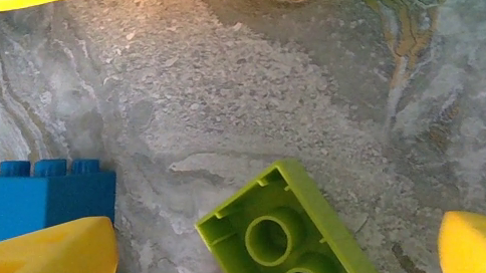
Q1. Would swinging the camera right bring the blue lego at column 42, row 201 closer to the middle of the image? Answer in JSON.
A1. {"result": "no"}

Q2. After rotating this photo by 180 degrees, is the blue lego at column 42, row 201 to the left or right of the upturned lime green lego at column 292, row 245? Answer in JSON.
A2. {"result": "right"}

